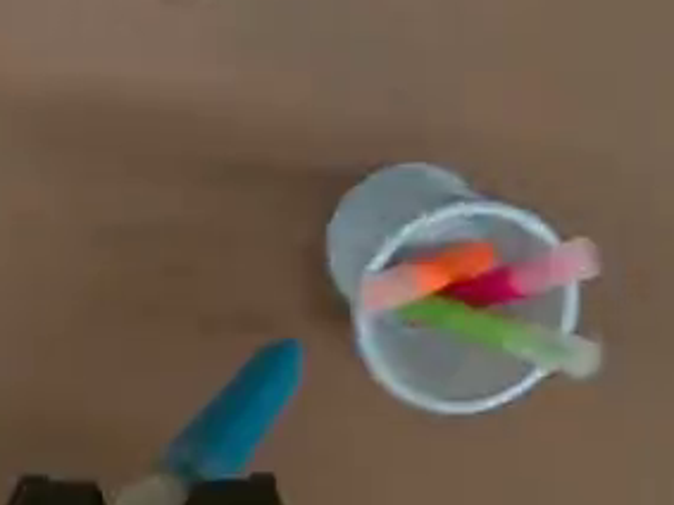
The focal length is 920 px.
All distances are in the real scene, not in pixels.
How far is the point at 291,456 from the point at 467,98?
20.4 centimetres

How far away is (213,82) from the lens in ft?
1.40

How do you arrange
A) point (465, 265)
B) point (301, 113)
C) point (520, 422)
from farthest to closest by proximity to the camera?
point (520, 422) > point (301, 113) > point (465, 265)

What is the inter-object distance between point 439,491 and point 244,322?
146 mm

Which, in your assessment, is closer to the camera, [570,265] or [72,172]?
[570,265]

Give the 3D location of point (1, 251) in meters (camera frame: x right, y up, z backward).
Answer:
(-0.164, 0.001, -0.432)

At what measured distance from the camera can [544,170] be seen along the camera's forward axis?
47.1cm

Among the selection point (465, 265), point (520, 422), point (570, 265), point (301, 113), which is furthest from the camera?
point (520, 422)

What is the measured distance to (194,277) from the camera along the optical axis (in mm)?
453

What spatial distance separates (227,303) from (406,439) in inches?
4.86

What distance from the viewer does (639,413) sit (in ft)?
1.71

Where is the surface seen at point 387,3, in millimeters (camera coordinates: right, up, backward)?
(22, 116, -433)

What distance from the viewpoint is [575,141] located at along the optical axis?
18.47 inches

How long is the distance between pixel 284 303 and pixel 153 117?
11.4 centimetres

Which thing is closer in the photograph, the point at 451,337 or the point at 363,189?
the point at 451,337

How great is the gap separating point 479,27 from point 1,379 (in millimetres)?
291

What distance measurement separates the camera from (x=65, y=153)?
42.4cm

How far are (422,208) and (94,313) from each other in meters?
0.17

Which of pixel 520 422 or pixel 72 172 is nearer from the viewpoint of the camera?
pixel 72 172

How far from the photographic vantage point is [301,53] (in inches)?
17.00

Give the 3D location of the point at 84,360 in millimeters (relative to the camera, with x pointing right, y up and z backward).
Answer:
(-128, -55, -455)

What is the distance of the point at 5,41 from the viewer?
1.328ft

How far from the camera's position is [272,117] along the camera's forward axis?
438 mm
